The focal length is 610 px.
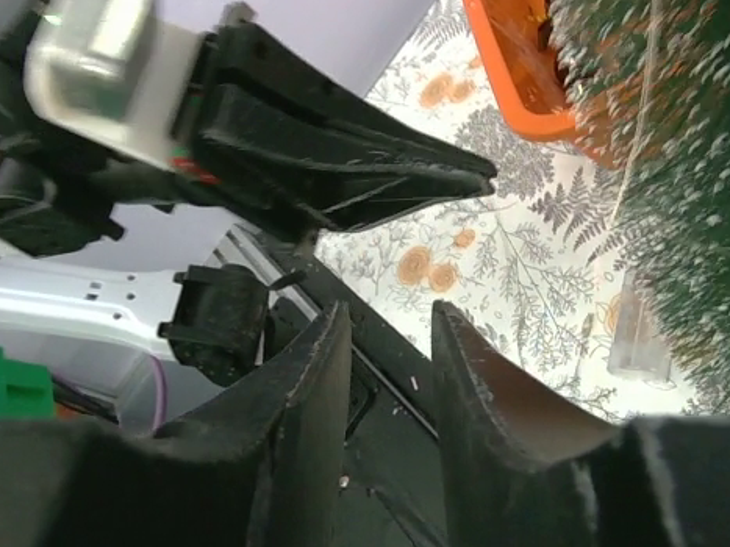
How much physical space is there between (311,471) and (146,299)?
43.4cm

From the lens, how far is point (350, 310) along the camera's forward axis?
23.67 inches

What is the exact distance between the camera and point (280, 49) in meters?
0.245

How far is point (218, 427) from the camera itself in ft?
0.253

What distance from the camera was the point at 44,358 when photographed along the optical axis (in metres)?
0.788

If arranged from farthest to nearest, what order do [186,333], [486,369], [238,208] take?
1. [186,333]
2. [238,208]
3. [486,369]

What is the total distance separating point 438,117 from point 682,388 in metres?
0.381

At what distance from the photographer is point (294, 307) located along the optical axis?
65.4cm

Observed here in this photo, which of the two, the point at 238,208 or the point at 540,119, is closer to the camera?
the point at 238,208

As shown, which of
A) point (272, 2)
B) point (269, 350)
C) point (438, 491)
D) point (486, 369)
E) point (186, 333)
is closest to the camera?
point (486, 369)

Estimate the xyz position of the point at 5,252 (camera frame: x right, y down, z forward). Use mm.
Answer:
(-215, -13, 374)

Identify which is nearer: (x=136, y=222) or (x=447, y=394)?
(x=447, y=394)

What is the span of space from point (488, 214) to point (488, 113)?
121mm

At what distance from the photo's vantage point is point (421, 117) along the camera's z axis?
660 millimetres

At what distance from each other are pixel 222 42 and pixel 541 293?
1.006 ft

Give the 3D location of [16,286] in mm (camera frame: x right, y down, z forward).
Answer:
(-267, 10, 479)

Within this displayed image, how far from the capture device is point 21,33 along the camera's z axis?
23.2cm

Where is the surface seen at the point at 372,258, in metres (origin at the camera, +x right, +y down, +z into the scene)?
(0.008, -0.015, 0.609)

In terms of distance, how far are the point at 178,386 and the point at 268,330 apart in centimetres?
26.6

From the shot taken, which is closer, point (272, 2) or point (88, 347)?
point (272, 2)

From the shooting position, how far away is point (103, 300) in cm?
48.5

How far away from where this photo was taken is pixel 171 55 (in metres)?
0.226

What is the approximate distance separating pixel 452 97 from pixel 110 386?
58.8cm
